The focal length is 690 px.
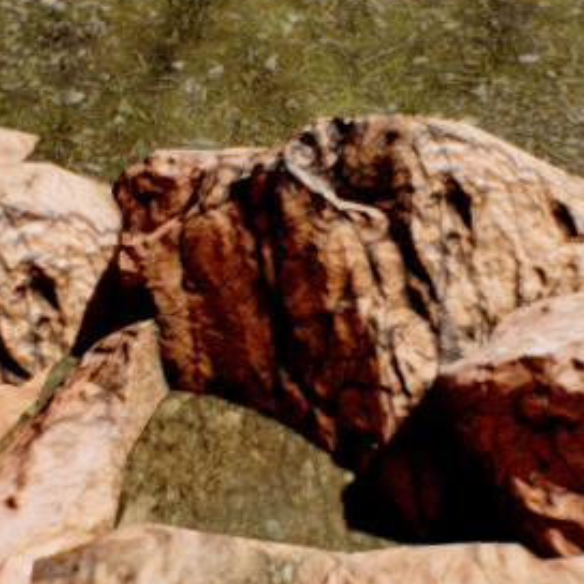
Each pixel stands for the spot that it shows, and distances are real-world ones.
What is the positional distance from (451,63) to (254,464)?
28972 mm

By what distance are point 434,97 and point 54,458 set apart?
27.8 meters

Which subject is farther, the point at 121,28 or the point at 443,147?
the point at 121,28

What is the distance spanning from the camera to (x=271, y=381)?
77.6ft

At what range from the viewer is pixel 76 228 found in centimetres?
2783

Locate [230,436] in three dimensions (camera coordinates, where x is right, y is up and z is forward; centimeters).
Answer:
(-207, -490, 2303)

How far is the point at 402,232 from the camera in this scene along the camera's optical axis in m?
23.7

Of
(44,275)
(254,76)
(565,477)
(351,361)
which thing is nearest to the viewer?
(565,477)

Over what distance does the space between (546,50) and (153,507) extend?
33888 millimetres

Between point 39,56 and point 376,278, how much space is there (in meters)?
33.6

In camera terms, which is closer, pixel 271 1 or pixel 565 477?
pixel 565 477

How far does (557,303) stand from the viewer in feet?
77.1

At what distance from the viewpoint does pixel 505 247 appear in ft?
81.0

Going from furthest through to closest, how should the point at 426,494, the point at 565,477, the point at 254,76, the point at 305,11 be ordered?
the point at 305,11, the point at 254,76, the point at 426,494, the point at 565,477

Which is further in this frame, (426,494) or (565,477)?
(426,494)

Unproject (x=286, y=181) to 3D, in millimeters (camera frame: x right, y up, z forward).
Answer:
(-199, 3954, 24826)

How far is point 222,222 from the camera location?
25767mm

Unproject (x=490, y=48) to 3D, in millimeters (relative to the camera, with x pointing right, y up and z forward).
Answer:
(11904, 14584, 41709)

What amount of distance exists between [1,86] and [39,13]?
8.63 metres

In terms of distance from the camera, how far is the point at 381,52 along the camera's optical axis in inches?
1706

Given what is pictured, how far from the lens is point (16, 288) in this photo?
25857mm

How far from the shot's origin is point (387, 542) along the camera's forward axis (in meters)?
19.9

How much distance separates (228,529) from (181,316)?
8327 millimetres
